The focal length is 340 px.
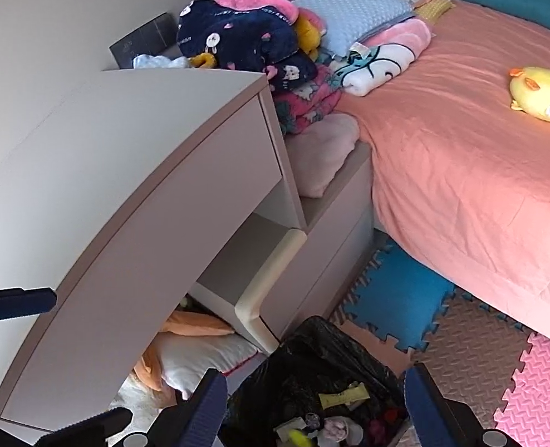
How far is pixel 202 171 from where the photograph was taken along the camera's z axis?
0.376 meters

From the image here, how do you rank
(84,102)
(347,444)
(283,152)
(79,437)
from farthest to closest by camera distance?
(347,444)
(84,102)
(283,152)
(79,437)

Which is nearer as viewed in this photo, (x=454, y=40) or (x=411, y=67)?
(x=411, y=67)

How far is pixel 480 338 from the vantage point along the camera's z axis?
778 millimetres

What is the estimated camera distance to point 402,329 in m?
0.870

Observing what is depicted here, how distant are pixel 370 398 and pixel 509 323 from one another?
46.6 centimetres

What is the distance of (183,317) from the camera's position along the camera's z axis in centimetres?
82.0

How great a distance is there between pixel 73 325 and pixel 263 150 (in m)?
0.315

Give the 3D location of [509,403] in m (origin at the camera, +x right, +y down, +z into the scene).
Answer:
(0.609, 0.450, 0.643)

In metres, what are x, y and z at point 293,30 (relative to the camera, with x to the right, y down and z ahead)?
(0.023, -0.381, 0.594)

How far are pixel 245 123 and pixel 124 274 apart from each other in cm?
21.9

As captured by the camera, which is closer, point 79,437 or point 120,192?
point 79,437

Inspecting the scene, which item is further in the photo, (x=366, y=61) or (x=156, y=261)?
(x=366, y=61)

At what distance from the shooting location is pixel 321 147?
2.247 feet

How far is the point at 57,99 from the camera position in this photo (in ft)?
1.937

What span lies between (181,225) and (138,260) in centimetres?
6.5

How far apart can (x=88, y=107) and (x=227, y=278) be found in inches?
15.82

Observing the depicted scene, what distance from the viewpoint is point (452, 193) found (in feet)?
2.155

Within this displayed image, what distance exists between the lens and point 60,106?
1.922ft

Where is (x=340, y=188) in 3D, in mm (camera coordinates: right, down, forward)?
(133, -72, 691)

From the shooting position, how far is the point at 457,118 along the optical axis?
26.61 inches

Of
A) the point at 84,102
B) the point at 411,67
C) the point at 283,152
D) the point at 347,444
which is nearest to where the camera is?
the point at 283,152

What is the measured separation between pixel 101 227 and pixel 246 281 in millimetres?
329
